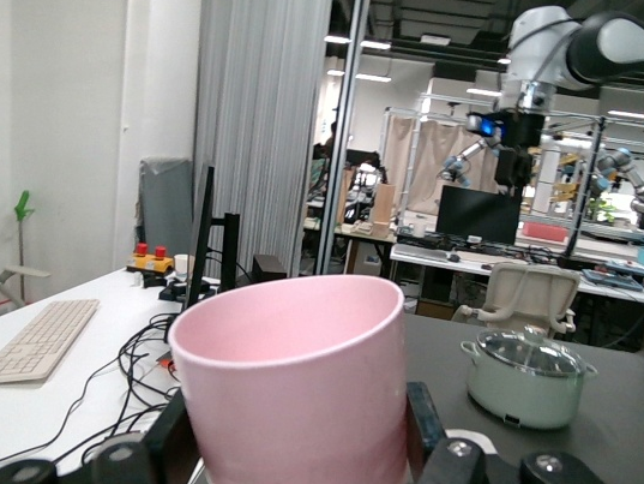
viewer distance to the pink cup at x=295, y=399:
114 mm
viewer distance to the spot at pixel x=68, y=429:
802 mm
viewer distance to the spot at pixel x=115, y=33:
2264 mm
viewer distance to the spot at pixel x=78, y=455:
741 mm
viewer distance to the spot at pixel x=497, y=135:
860 mm
viewer distance to the spot at pixel x=25, y=324:
1165 mm
